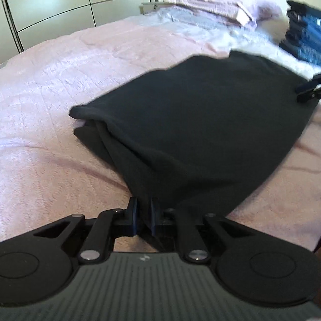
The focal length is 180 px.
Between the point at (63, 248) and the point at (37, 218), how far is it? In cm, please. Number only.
17.6

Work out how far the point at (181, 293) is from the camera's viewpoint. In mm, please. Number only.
43

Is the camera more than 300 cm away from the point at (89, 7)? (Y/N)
N

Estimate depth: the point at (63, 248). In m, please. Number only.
0.060

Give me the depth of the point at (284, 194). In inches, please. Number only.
8.2

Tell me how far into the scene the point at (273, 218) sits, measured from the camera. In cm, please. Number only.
19.0

